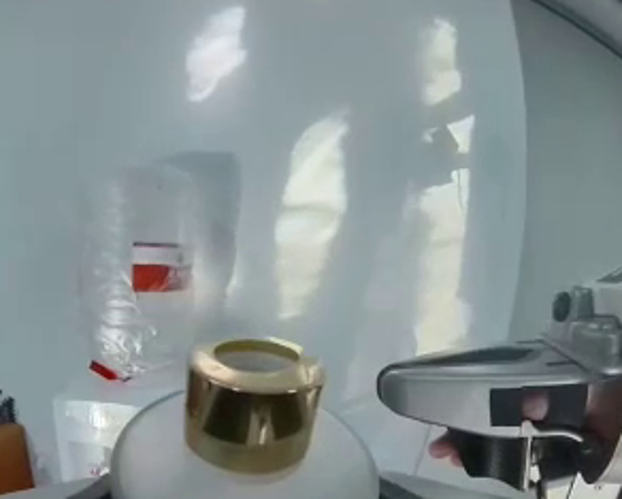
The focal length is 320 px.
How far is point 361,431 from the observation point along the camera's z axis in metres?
0.919

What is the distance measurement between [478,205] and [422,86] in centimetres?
39.5

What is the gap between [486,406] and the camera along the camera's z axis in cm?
13.9

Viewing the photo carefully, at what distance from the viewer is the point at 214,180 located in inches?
34.01

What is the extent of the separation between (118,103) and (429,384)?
103.5cm

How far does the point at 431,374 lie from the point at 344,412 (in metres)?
0.867

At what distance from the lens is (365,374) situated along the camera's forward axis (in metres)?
0.926

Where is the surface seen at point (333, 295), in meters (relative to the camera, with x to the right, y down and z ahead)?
(0.065, 0.127, 0.914)

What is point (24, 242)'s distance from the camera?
2.469ft

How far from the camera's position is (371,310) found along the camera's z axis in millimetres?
933

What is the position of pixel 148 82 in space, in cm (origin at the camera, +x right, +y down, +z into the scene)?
(-44.3, -51.0, 84.0)

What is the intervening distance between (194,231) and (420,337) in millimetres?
719

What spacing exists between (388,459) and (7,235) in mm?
1447

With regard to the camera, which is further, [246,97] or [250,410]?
[246,97]

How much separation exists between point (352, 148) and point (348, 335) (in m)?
0.532

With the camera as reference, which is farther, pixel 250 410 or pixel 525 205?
pixel 525 205

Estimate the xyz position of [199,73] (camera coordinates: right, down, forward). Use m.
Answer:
(-0.296, -0.519, 0.866)

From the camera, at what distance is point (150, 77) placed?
2.761ft

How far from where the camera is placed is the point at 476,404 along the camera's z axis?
14.2 cm

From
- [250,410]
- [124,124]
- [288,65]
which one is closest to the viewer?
[250,410]

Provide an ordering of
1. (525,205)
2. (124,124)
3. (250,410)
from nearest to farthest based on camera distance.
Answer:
1. (250,410)
2. (124,124)
3. (525,205)

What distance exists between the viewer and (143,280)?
0.567m
